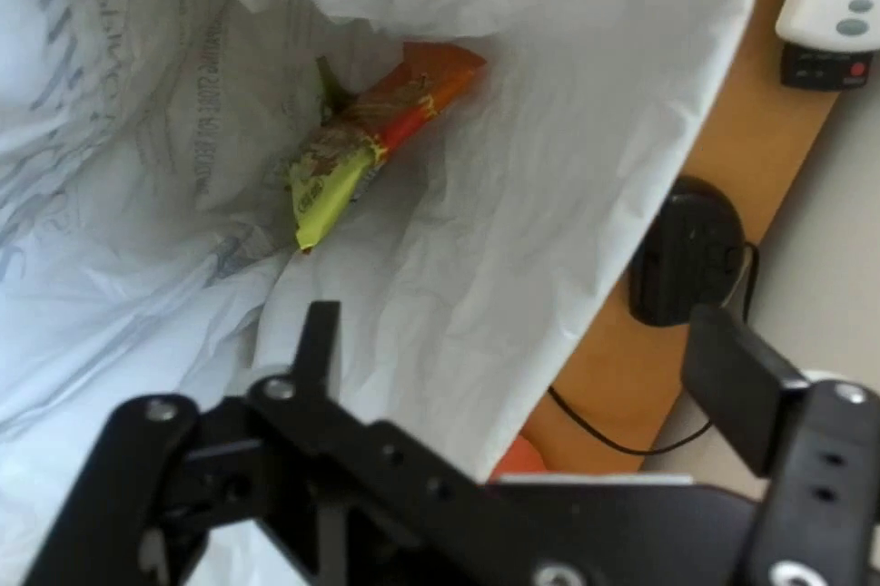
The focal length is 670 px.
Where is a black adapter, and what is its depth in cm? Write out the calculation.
Position in the image: (687, 250)
Endpoints: (654, 327), (727, 196)
Size in pixels = sqrt((727 - 654)^2 + (327 - 196)^2) = 150 px
True size ≈ 9.7 cm
Depth = focal length * true size / size in pixels = 670 * 9.7 / 150 = 43.3 cm
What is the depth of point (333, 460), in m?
0.09
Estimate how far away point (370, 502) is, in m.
0.09
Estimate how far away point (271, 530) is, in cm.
11.4
